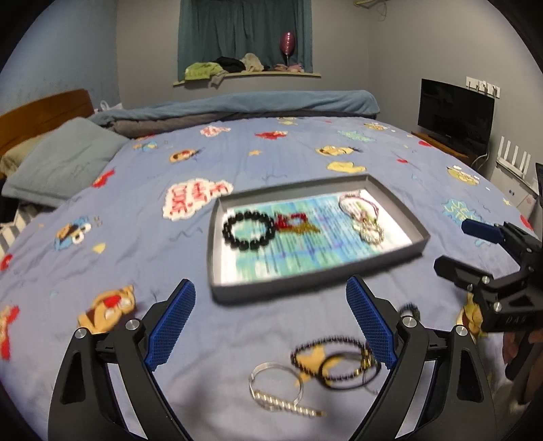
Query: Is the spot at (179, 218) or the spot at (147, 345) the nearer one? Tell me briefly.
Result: The nearer one is the spot at (147, 345).
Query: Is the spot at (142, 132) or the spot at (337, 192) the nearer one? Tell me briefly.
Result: The nearer one is the spot at (337, 192).
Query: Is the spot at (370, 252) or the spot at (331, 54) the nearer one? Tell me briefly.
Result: The nearer one is the spot at (370, 252).
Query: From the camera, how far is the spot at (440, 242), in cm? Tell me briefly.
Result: Estimated at 26.0 cm.
